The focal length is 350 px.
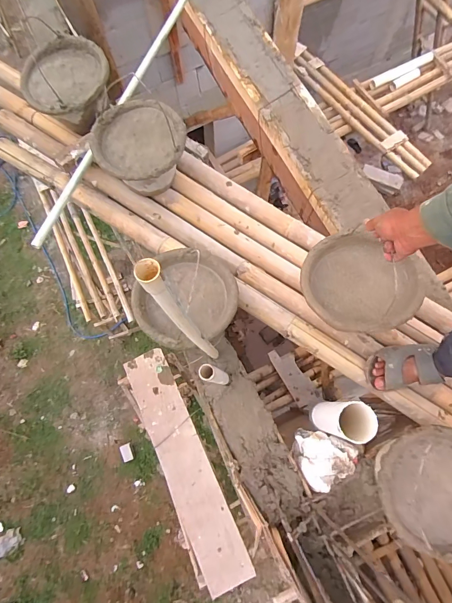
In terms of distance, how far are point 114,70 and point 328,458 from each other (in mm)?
2304

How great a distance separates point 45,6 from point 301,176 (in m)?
1.278

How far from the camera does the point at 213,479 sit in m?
2.414

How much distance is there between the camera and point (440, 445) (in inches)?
30.72

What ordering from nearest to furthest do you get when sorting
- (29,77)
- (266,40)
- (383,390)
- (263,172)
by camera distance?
(383,390) → (29,77) → (266,40) → (263,172)

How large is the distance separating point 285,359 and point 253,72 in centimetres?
175.2

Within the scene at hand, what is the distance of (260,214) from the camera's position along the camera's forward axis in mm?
1066

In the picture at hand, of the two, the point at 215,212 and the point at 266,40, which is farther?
the point at 266,40

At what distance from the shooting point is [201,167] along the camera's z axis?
1.118 metres

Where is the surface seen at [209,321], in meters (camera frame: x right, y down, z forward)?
(-0.042, 0.052, 0.881)

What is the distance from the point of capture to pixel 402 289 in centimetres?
74.8

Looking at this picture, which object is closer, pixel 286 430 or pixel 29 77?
pixel 29 77

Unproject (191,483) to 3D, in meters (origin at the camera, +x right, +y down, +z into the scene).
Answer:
(-0.238, 1.268, 2.427)

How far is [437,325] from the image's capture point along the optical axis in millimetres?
958

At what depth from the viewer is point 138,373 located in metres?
2.677

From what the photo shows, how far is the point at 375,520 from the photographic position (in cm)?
90.7

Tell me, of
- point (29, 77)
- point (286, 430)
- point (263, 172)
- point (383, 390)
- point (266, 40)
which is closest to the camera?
point (383, 390)

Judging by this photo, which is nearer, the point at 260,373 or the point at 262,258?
the point at 262,258

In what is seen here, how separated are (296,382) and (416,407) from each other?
1.585 m

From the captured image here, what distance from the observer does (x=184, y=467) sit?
8.038ft

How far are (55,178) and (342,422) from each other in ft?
3.536

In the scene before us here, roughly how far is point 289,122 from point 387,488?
3.668 ft

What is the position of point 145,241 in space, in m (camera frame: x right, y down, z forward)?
(-0.238, -0.177, 1.033)
